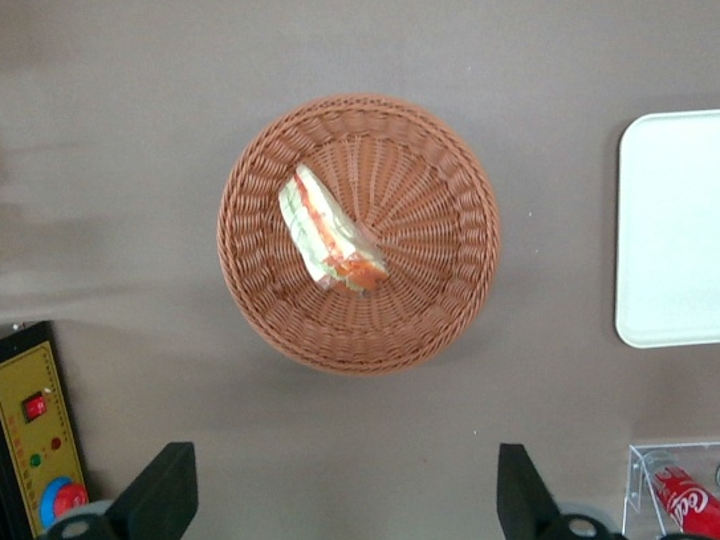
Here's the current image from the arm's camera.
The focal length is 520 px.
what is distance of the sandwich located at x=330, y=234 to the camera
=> 19.1 inches
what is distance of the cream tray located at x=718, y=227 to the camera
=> 22.1 inches
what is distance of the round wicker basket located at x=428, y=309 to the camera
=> 22.7 inches
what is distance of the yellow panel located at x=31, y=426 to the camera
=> 22.9 inches
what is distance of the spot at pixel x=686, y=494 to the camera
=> 21.7 inches
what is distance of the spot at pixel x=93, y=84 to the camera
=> 22.7 inches
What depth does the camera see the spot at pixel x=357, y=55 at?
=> 21.8 inches
